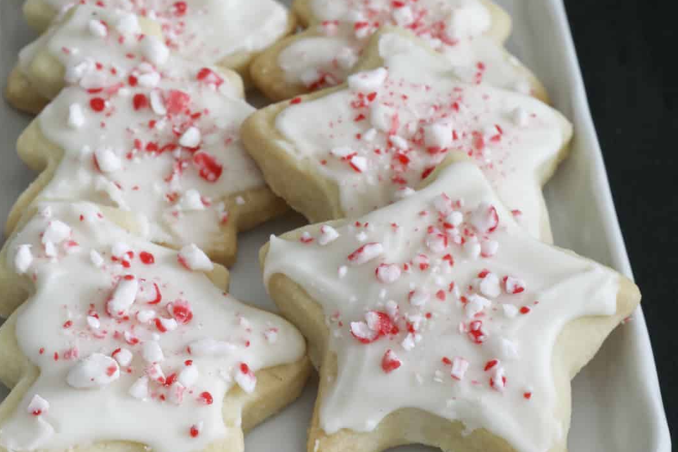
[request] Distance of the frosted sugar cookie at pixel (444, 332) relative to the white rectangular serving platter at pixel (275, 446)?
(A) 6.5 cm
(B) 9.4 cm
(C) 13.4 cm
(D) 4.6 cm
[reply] (D)
